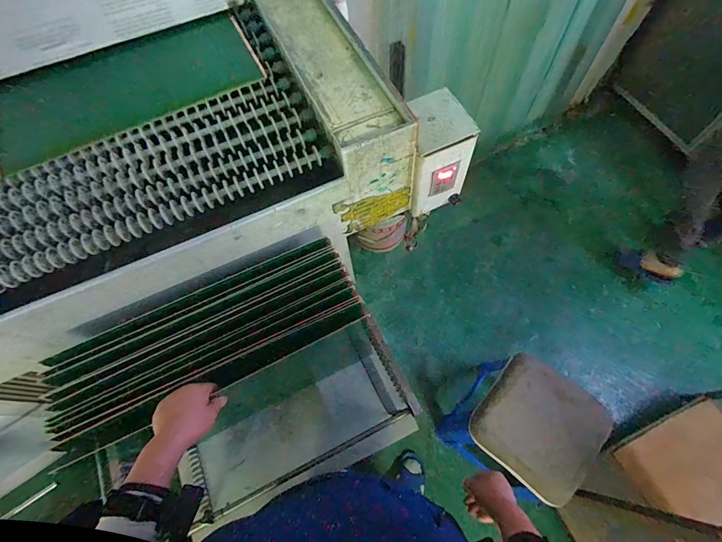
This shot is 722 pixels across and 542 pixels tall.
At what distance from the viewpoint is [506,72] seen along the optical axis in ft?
4.773

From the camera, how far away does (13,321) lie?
61.7 cm

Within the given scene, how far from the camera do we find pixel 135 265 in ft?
2.040

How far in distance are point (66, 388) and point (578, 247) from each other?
1.785 metres

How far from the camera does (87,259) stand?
67.1cm

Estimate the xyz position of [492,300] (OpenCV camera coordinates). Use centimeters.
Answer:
(58.1, 13.0, 158.9)

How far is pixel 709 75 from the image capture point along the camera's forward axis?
5.237 feet

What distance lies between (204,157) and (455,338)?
1.200 meters

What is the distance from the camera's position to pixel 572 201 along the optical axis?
67.76 inches

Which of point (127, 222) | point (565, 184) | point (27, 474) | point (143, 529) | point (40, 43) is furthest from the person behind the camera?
point (565, 184)

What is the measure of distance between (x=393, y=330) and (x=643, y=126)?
1.690 metres

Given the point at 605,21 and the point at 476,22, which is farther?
the point at 605,21

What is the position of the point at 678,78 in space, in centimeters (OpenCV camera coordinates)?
(151.3, -91.5, 169.3)

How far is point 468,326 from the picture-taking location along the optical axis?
1.557 m

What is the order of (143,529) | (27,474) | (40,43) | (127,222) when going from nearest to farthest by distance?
1. (143,529)
2. (127,222)
3. (40,43)
4. (27,474)

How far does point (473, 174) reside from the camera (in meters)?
1.846

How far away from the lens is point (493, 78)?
144.4 centimetres

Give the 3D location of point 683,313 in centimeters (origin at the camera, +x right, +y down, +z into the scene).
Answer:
(128.6, 17.1, 142.0)

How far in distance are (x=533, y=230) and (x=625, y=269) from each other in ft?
1.314

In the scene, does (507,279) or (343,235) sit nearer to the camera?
(343,235)

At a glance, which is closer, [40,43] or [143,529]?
[143,529]

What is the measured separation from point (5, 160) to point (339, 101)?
69.5 centimetres

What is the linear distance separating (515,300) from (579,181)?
2.373 ft
